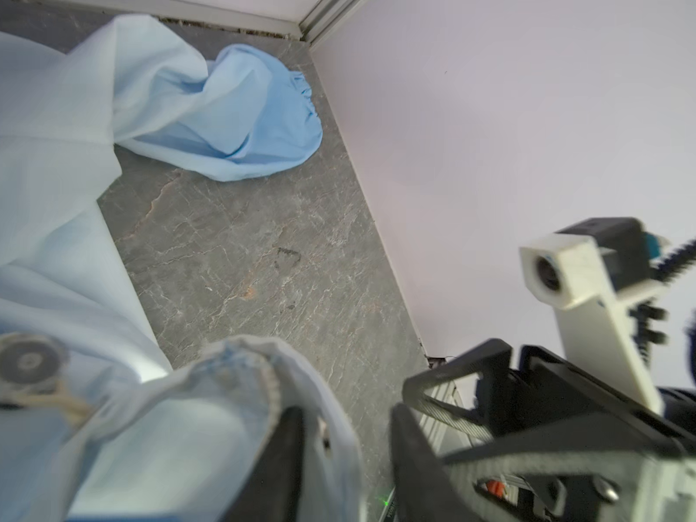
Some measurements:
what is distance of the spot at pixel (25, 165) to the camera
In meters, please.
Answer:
0.182 meters or so.
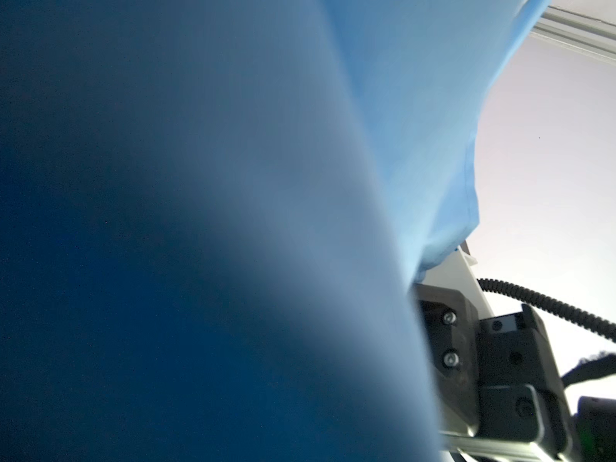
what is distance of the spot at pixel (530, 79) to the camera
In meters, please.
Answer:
0.494 meters or so.
